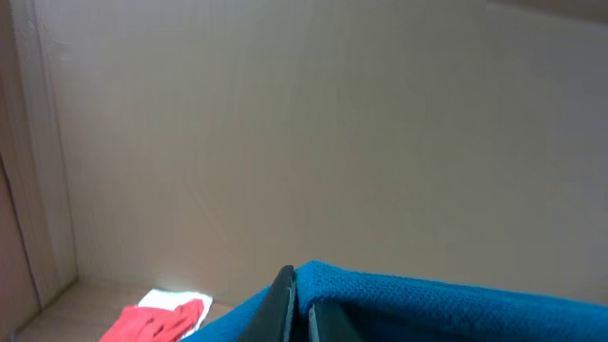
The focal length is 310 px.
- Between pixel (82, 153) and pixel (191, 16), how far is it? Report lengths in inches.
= 14.7
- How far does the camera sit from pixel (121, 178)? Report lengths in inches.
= 25.6
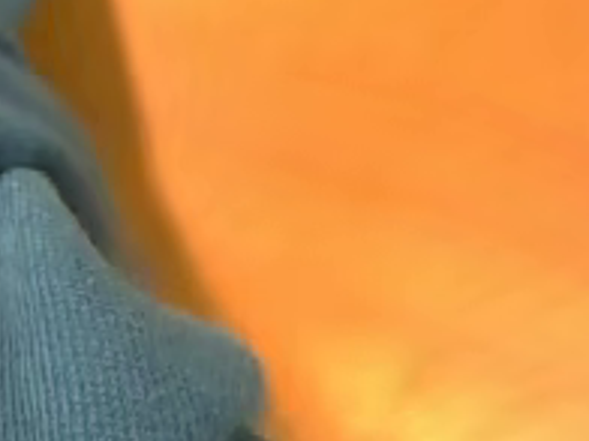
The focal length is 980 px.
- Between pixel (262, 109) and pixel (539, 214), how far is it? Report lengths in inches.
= 4.0
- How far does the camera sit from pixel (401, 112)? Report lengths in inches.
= 14.5
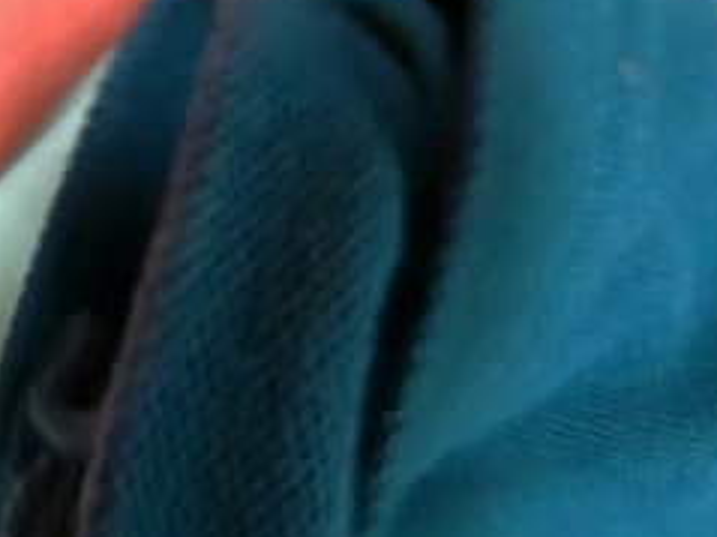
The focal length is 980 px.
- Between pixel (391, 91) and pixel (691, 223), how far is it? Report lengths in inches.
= 1.8
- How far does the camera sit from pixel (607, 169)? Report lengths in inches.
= 3.4
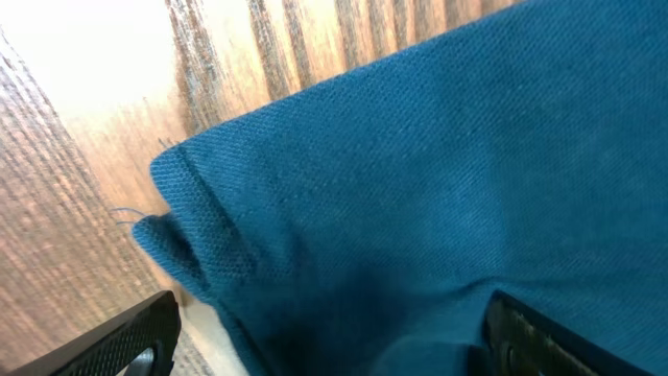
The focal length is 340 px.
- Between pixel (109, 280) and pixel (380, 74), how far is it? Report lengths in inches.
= 3.7
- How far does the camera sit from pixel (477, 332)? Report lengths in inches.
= 3.8
